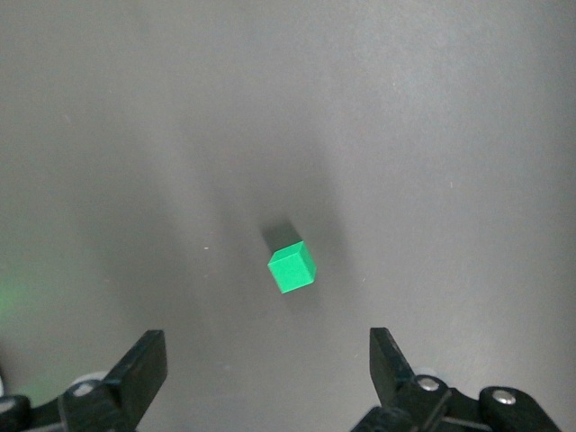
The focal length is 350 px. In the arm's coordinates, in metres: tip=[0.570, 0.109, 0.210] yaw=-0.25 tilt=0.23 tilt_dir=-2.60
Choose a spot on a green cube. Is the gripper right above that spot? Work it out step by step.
Green cube: at (292, 267)
Spot straight below the gripper: (313, 228)
Gap right in the picture ≈ -0.018 m
Gap up in the picture ≈ -0.032 m
Picture right, in the arm's axes = (cos(yaw), sin(yaw)) = (cos(-0.25), sin(-0.25)) = (0.969, -0.247)
Picture up, in the arm's axes = (-sin(yaw), cos(yaw)) = (0.247, 0.969)
Move = gap right · picture right + gap up · picture up = -0.018 · (0.969, -0.247) + (-0.032) · (0.247, 0.969) = (-0.025, -0.027) m
Target = tip + move = (0.570, 0.109) + (-0.025, -0.027) = (0.545, 0.082) m
Distance to move = √((-0.025)² + (-0.027)²) = 0.037 m
Lined up (within 0.02 m)? 0.037 ≥ 0.02, so no
